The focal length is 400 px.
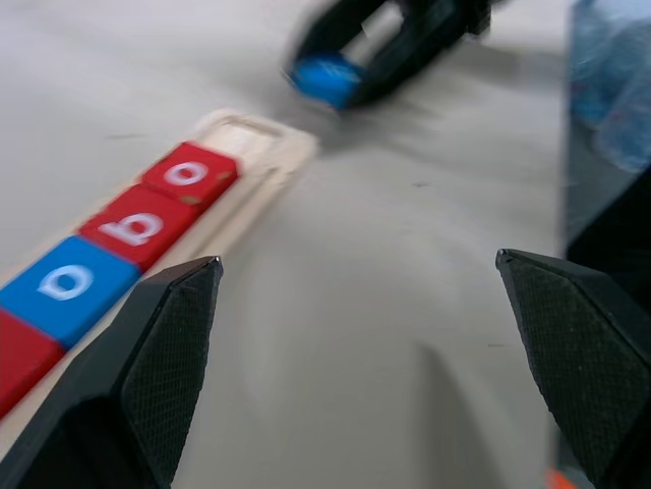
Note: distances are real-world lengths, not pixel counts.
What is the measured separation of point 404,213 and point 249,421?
0.10 m

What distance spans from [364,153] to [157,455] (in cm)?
16.1

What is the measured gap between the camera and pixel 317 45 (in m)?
0.20

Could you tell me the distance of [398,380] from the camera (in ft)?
0.40

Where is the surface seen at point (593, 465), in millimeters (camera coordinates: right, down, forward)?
(44, 37, 65)

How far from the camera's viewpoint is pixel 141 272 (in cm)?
13.7

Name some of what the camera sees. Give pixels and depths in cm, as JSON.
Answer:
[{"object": "held block", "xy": [326, 76], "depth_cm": 19.0}]

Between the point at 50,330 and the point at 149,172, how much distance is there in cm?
7.5

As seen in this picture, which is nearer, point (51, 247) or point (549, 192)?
point (51, 247)

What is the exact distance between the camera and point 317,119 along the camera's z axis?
21.5 centimetres

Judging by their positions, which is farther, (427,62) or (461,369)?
(427,62)

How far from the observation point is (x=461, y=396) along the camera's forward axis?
11.8 cm

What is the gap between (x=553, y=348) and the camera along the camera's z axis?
0.254ft

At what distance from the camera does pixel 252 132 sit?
7.92 inches

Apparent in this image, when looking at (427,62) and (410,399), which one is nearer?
(410,399)

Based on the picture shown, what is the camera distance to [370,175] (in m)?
0.19

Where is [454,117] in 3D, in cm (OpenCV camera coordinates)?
(7.1, -7.1, 22.3)

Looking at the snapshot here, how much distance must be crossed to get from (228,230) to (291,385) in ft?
0.22
